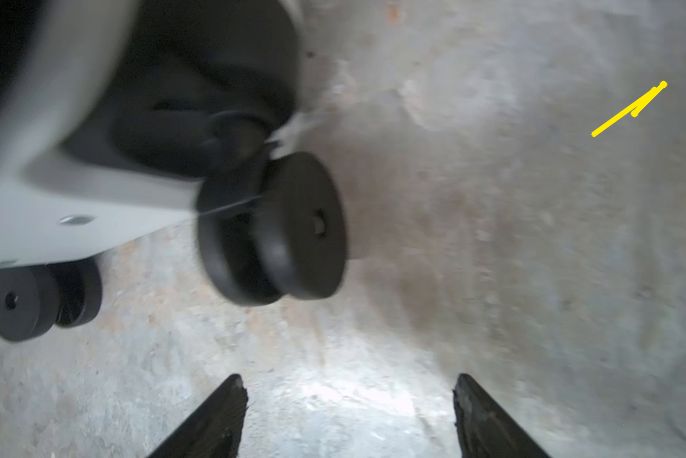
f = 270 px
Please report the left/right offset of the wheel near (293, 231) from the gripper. left 1.6 centimeters
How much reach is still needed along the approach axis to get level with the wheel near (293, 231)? 2.1 centimeters
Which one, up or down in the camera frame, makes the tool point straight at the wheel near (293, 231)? up
